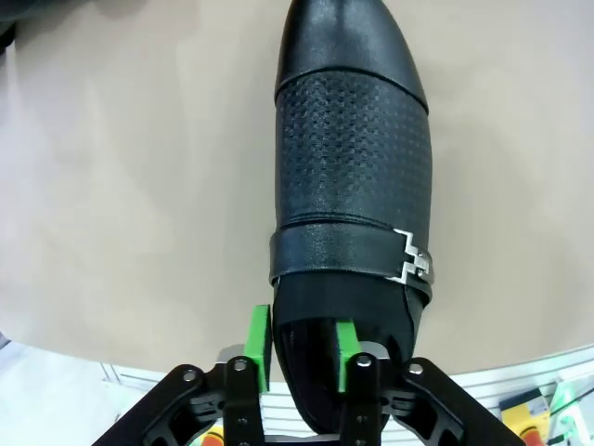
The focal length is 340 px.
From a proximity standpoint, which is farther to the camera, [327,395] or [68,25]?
[68,25]

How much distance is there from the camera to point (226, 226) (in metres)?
0.239

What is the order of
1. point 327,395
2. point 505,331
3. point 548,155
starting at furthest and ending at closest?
1. point 505,331
2. point 548,155
3. point 327,395

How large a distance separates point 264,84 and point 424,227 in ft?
0.435

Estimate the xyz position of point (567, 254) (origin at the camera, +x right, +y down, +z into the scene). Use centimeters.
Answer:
(20.3, 1.9, 19.5)

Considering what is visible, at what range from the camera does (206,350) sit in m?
0.286

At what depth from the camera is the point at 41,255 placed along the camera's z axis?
11.67 inches

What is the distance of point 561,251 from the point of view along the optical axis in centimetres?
19.6

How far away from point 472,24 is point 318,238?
0.166m

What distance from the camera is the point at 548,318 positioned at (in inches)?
8.44

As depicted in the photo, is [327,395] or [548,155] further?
[548,155]

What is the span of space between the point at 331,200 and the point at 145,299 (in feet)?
0.725

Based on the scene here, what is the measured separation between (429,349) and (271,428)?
39.6cm

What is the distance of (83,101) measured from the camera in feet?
0.745

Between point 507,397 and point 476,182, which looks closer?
point 476,182

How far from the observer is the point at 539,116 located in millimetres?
171

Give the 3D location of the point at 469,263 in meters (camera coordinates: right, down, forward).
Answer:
(0.120, 0.024, 0.214)

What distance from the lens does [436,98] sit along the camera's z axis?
184mm

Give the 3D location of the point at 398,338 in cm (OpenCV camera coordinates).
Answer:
(4.2, 4.5, 12.9)

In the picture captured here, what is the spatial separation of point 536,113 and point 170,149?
0.833 feet

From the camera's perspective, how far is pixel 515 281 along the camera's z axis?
0.211m

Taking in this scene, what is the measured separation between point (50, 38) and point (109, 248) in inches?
8.16

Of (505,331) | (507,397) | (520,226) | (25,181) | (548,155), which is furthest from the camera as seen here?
(507,397)
